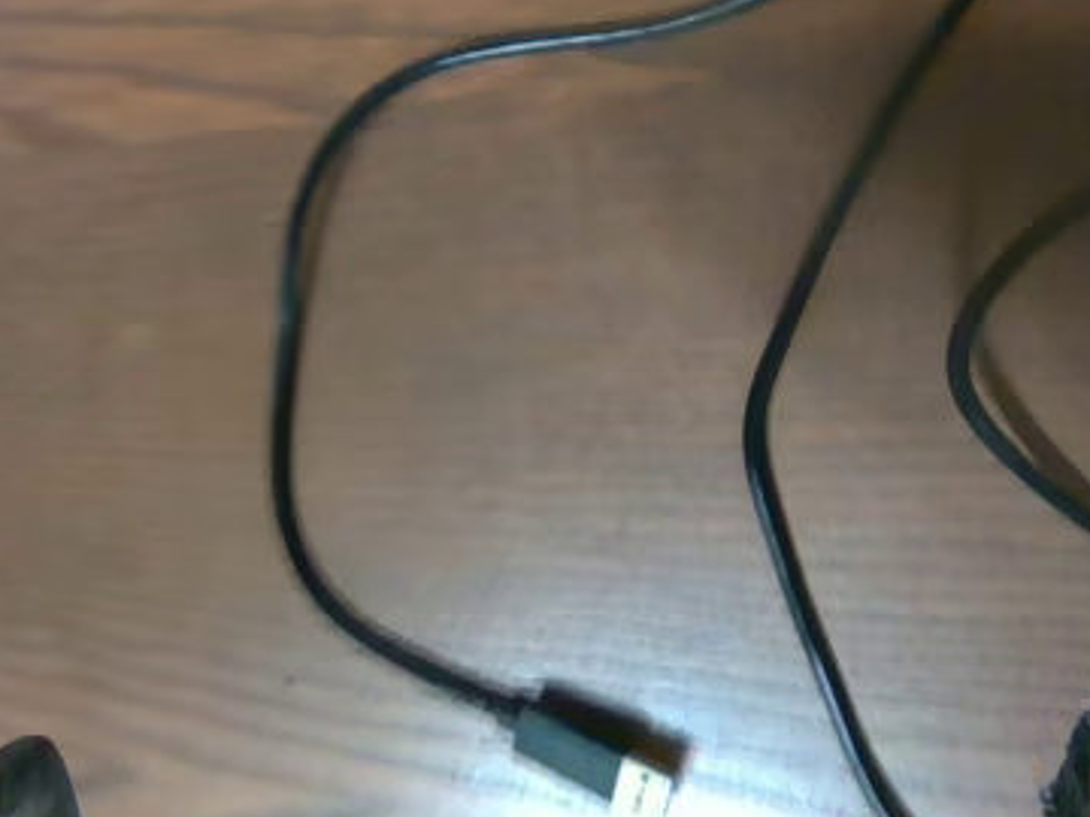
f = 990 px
Query: Measure the width of the small plug located at [585, 739] from the image. [centimeters]
Result: 2.0 centimetres wide.
Query: Longest side of the small plug located at [585, 739] — how long in centimeters?
Result: It's about 3.9 centimetres long.
